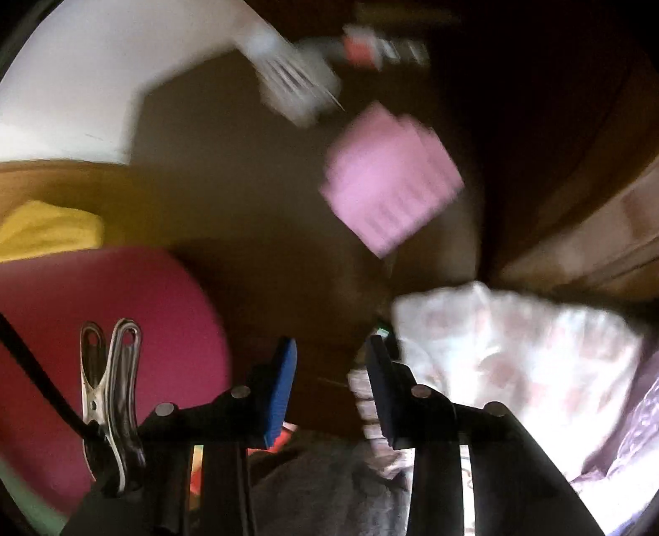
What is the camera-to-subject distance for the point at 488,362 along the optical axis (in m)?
0.135

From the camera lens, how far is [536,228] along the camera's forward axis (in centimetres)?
8.7

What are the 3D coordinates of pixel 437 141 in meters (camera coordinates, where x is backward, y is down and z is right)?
(-0.136, -0.079, 0.066)

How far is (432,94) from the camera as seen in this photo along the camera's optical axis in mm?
142

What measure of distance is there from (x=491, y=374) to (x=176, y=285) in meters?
0.249

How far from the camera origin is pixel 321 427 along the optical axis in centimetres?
22.6

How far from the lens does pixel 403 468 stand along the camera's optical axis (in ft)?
0.614

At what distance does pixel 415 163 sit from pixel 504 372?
0.142 metres

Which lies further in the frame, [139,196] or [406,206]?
[139,196]

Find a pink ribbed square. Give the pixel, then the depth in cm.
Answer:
[389, 175], 14.3 cm

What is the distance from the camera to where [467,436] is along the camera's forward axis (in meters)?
0.055

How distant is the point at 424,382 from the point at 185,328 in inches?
7.24

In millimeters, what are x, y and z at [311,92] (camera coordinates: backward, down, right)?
(-157, -129, -13)

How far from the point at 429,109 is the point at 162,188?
0.285 m

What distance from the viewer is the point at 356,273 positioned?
0.616ft

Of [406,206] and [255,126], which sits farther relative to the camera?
[255,126]

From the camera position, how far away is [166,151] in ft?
0.780

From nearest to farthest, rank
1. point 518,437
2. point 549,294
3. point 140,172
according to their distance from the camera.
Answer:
point 518,437 → point 549,294 → point 140,172
